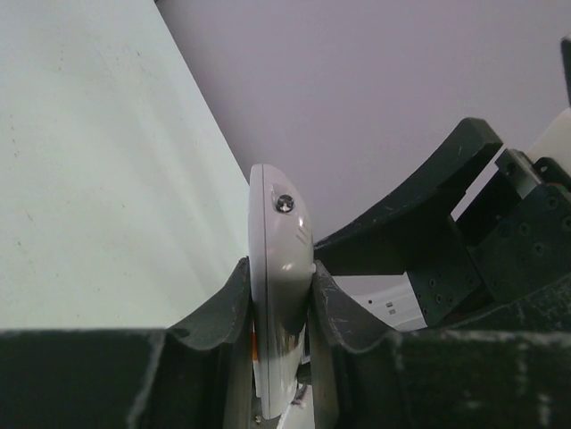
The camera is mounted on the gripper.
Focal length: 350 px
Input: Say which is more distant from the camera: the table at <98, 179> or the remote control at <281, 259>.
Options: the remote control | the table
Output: the table
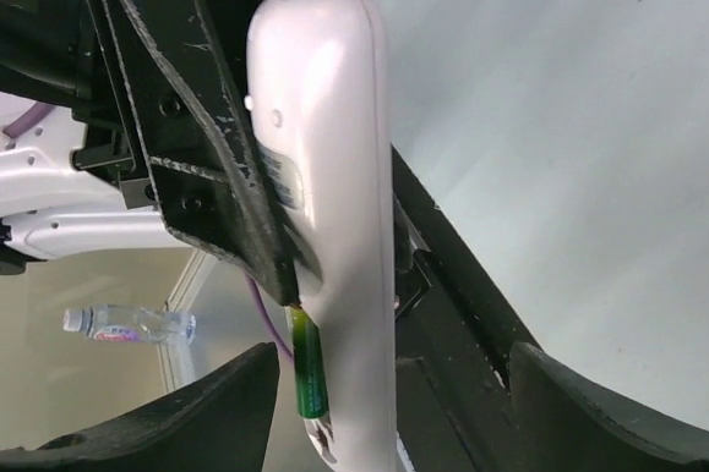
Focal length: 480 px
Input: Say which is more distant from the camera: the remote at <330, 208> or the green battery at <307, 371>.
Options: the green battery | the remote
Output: the green battery
